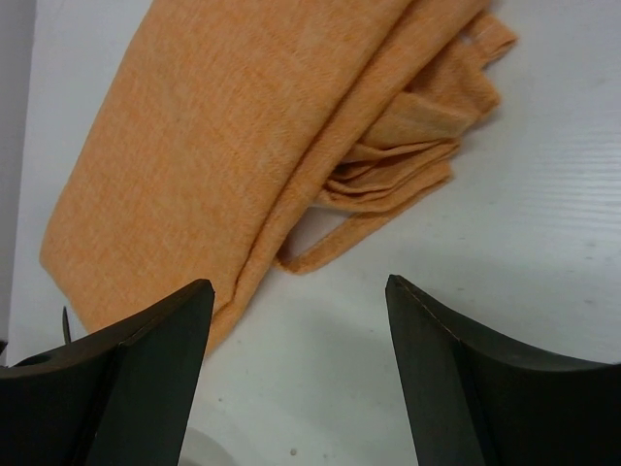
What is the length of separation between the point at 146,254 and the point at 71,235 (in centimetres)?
9.0

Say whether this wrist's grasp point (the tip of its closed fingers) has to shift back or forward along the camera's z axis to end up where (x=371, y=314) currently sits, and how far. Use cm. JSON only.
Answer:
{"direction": "forward", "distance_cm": 5.9}

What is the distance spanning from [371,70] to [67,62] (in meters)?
0.461

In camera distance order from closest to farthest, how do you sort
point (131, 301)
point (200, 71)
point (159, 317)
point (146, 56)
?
point (159, 317)
point (200, 71)
point (146, 56)
point (131, 301)

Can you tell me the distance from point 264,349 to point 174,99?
17.3 centimetres

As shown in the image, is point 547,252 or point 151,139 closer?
point 547,252

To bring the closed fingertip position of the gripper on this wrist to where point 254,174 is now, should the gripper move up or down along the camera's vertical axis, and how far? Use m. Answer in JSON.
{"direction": "up", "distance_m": 0.052}

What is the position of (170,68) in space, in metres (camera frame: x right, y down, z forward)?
(-0.092, -0.108, 0.246)

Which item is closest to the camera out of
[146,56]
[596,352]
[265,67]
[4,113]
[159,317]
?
[159,317]

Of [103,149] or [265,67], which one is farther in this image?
[103,149]

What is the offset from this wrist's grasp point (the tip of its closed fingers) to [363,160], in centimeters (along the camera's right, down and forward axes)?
(3.0, -5.6, 4.1)

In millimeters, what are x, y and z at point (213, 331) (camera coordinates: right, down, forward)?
(-68, 66, 263)

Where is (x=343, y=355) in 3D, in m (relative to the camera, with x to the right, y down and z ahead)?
(0.017, 0.068, 0.218)

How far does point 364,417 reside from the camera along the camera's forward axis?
20.8 centimetres

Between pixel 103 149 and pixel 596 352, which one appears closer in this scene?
pixel 596 352

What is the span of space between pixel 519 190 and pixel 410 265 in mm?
61

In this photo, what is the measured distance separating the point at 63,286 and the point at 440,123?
1.120 feet

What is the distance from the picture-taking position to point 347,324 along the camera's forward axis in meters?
0.217

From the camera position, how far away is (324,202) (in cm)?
19.5

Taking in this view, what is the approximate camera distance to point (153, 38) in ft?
0.834

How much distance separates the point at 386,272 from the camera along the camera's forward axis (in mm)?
204

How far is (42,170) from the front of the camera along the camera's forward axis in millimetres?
498

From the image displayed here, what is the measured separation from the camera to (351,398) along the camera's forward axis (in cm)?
21.4

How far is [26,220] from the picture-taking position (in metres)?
0.525

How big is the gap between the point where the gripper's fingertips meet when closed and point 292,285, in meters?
0.094

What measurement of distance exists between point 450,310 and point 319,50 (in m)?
0.131

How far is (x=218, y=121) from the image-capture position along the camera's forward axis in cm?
21.8
